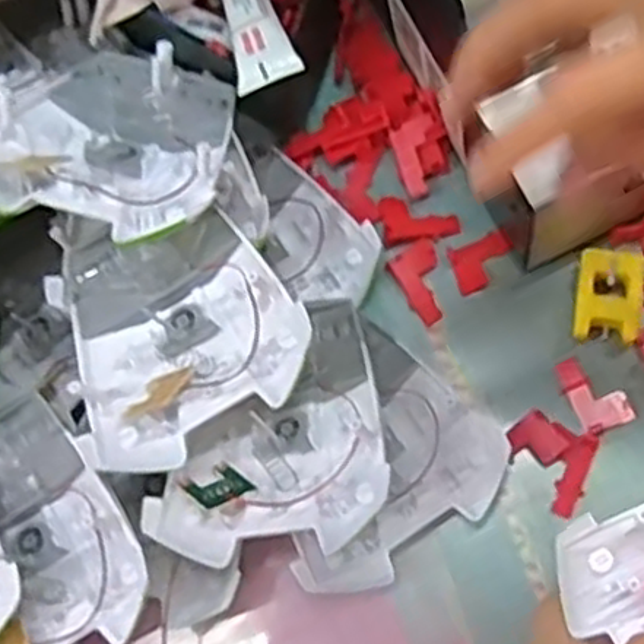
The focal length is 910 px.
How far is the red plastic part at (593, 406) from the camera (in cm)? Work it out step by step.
Opposite edges: (566, 359), (604, 433)
Actual size ≈ 3.8 cm
Size in the image = √((604 − 566)² + (433 − 359)²) = 83 px
Distance from the camera = focal length × actual size ÷ size in the image = 910 × 3.8 ÷ 83 = 41.7 cm
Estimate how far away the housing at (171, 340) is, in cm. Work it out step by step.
Opposite edges: (104, 236), (166, 472)
Actual size ≈ 9.9 cm
Size in the image = √((166 − 104)² + (472 − 236)²) = 244 px
Distance from the camera = focal length × actual size ÷ size in the image = 910 × 9.9 ÷ 244 = 36.9 cm
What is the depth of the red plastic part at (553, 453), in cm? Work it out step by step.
Opposite edges: (507, 434), (591, 469)
Actual size ≈ 4.1 cm
Size in the image = √((591 − 507)² + (469 − 434)²) = 91 px
Distance from the camera = focal length × actual size ÷ size in the image = 910 × 4.1 ÷ 91 = 41.0 cm
